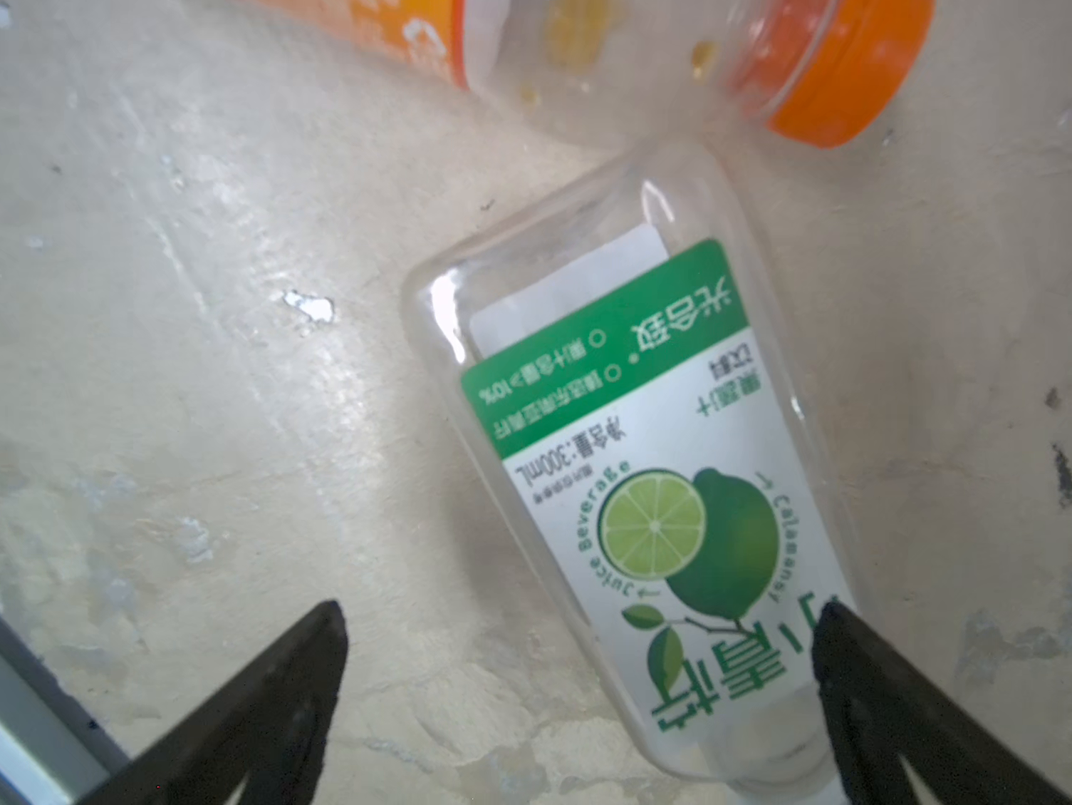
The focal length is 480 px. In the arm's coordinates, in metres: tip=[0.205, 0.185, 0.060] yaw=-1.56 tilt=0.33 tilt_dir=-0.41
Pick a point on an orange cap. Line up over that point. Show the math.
Orange cap: at (857, 69)
Spot straight below the gripper: (573, 631)
Gap right in the picture ≈ 0.049 m
Gap up in the picture ≈ 0.099 m
Picture right, in the arm's axes = (cos(yaw), sin(yaw)) = (cos(-1.56), sin(-1.56)) = (0.011, -1.000)
Picture up, in the arm's axes = (-sin(yaw), cos(yaw)) = (1.000, 0.011)
Move = gap right · picture right + gap up · picture up = 0.049 · (0.011, -1.000) + 0.099 · (1.000, 0.011) = (0.100, -0.048) m
New position = tip + move = (0.205, 0.185) + (0.100, -0.048) = (0.305, 0.137) m
Length of the move = √(0.100² + (-0.048)²) = 0.111 m
Already lined up (within 0.02 m)? 0.111 ≥ 0.02, so no
